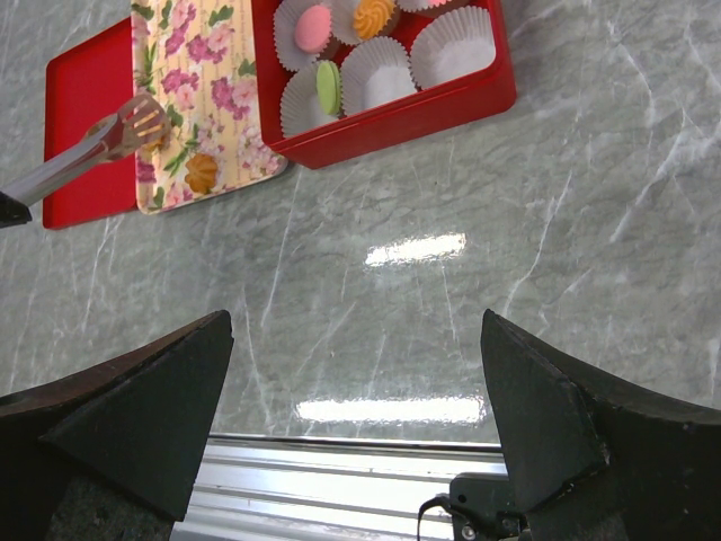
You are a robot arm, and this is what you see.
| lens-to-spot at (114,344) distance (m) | 0.534 |
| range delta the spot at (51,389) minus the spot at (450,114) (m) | -0.256 |
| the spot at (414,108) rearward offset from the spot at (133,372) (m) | 0.233 |
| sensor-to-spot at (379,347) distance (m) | 0.376 |
